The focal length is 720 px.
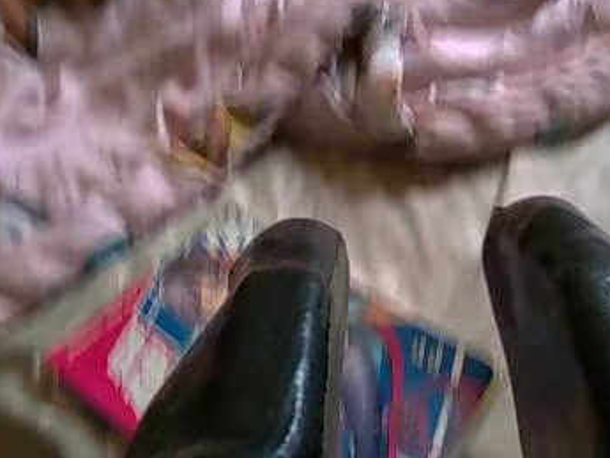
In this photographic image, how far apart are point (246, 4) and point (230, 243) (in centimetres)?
22.2

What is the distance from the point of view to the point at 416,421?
37.3 cm

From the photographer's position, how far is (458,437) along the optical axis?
36.4 cm

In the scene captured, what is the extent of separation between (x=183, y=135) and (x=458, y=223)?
0.209 metres

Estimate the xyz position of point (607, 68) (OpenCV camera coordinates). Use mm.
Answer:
(248, -132, 563)

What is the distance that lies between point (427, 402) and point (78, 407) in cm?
19.3

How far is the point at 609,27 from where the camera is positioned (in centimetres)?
59.2

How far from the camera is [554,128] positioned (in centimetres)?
54.1

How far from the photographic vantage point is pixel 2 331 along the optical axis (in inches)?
17.45

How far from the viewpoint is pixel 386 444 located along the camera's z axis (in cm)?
36.6

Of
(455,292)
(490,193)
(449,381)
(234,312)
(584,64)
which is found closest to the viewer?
(234,312)

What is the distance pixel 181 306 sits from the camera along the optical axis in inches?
17.42

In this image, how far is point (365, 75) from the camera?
0.534 m

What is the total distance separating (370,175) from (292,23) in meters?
0.134

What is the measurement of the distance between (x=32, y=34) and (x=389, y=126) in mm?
295

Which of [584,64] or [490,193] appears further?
[584,64]

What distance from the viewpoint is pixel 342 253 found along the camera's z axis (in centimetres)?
9.3

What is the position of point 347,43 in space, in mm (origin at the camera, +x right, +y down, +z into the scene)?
(34, -141, 556)

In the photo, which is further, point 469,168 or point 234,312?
point 469,168

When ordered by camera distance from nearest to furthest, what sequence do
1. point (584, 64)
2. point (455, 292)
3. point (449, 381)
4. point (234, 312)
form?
point (234, 312), point (449, 381), point (455, 292), point (584, 64)

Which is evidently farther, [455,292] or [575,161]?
[575,161]

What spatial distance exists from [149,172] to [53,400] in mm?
171

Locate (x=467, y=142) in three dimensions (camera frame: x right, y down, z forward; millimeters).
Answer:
(120, -63, 518)
